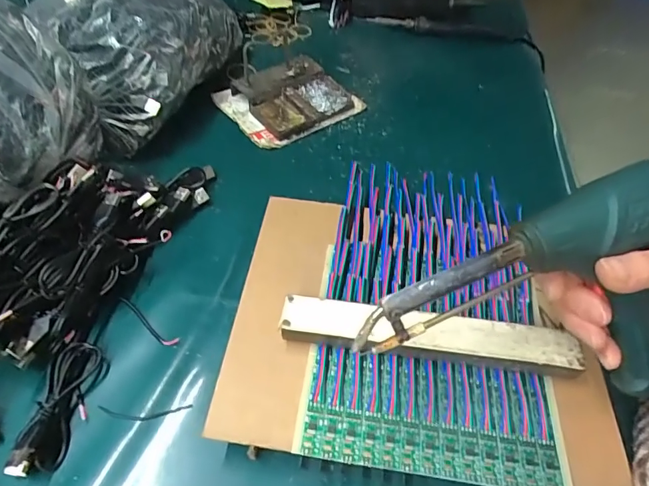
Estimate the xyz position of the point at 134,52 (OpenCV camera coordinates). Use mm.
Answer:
(-179, -180, 421)

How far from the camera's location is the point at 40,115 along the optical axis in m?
0.321

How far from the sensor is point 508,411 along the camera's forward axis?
11.44 inches

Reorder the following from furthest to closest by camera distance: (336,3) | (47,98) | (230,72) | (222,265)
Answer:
(336,3) → (230,72) → (222,265) → (47,98)

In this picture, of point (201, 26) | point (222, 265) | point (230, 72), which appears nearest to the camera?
point (222, 265)

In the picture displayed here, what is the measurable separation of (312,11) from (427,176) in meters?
0.409

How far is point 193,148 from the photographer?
0.488 m

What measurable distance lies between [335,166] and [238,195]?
10.9 cm

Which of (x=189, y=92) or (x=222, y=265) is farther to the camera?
(x=189, y=92)

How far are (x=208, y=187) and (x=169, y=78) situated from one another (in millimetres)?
116

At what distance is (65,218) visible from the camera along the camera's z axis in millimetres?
347

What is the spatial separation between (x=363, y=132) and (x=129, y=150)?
257 mm

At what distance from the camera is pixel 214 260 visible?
409 millimetres

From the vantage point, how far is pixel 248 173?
0.466 metres

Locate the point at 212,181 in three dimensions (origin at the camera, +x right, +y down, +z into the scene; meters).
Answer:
(-0.114, -0.062, 0.452)

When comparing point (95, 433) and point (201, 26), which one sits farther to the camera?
point (201, 26)

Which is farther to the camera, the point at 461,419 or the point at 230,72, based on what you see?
the point at 230,72

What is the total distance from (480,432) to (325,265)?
0.160 m

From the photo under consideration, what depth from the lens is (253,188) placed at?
1.497ft

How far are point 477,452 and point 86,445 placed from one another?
252 millimetres

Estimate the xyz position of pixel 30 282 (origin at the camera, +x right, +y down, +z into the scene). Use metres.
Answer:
(-0.209, 0.028, 0.317)

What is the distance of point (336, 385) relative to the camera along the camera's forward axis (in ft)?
0.973

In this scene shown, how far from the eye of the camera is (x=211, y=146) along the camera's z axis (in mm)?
490
